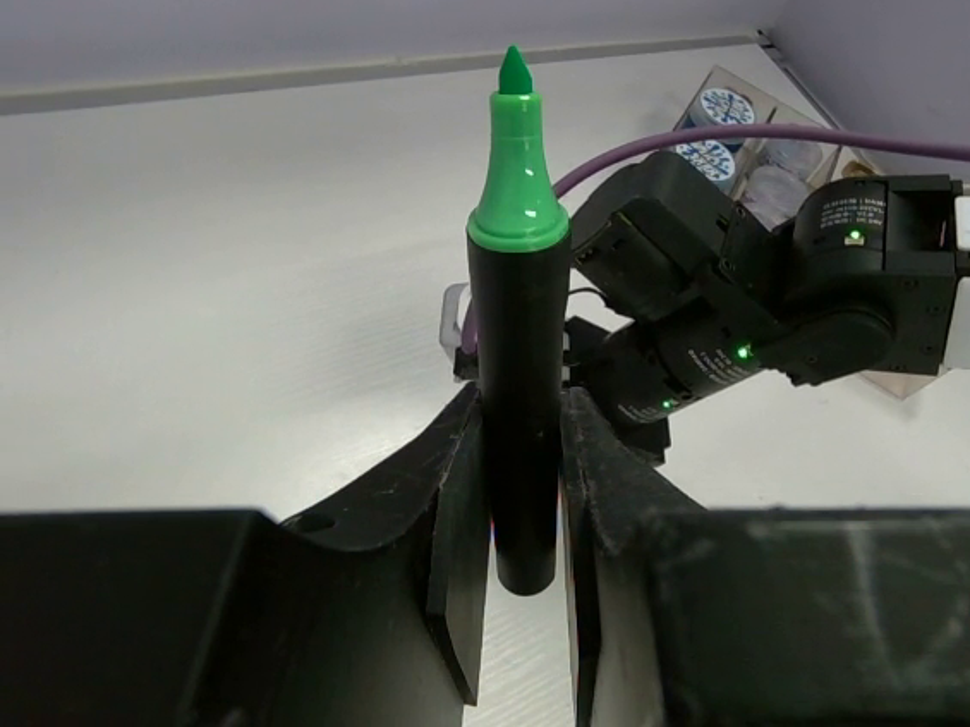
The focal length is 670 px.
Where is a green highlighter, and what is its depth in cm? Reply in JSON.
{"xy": [517, 229], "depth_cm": 10.2}
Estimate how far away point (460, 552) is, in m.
0.07
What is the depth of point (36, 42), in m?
0.53
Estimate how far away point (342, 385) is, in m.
0.47
